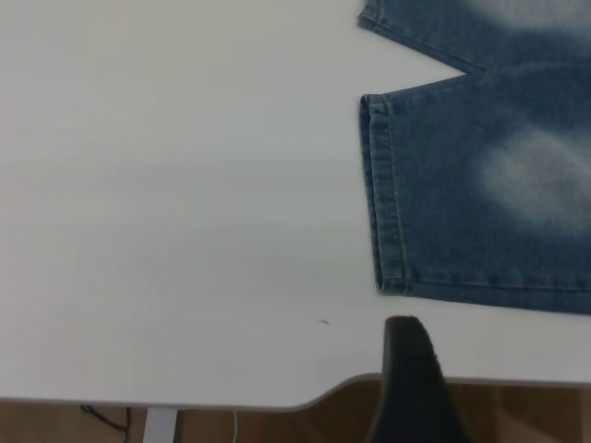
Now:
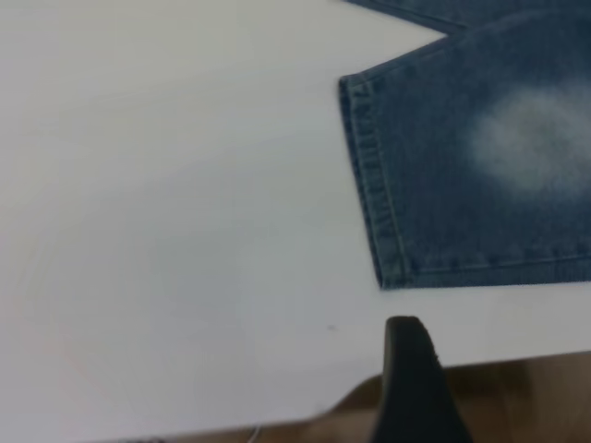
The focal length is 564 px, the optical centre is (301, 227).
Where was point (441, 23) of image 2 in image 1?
[463, 63]
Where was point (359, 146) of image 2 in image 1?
[374, 158]
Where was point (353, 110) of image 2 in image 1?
[371, 125]
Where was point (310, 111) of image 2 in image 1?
[330, 121]
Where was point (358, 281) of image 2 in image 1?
[357, 282]
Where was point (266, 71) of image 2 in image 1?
[292, 81]
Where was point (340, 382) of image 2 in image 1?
[326, 377]
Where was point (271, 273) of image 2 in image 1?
[272, 263]
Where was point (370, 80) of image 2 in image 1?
[391, 102]
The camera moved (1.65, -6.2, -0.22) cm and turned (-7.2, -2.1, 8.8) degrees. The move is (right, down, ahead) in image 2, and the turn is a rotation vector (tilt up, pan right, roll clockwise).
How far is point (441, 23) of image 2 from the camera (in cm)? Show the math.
Same point in image 1: (463, 63)
Lens distortion: small
Corrected for the turn = (463, 63) rotated by (7.2, 2.1, -8.8) degrees = (460, -46)
Shift in y = -46 - 23 = -69 px
Pixels from centre = -46 - 227 = -273 px
Depth = (focal length × move down - pixels from centre × move ahead) / shift = (564 × (-6.2) - (-273) × (-0.22)) / (-69) = (-3496.8 - 60.06) / (-69) = -3556.86 / (-69) = 51.5 cm
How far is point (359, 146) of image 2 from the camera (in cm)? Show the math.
Same point in image 1: (374, 158)
Lens distortion: small
Corrected for the turn = (374, 158) rotated by (7.2, 2.1, -8.8) degrees = (380, 72)
Shift in y = 72 - 146 = -74 px
Pixels from centre = 72 - 227 = -155 px
Depth = (focal length × move down - pixels from centre × move ahead) / shift = (564 × (-6.2) - (-155) × (-0.22)) / (-74) = (-3496.8 - 34.1) / (-74) = -3530.9 / (-74) = 47.7 cm
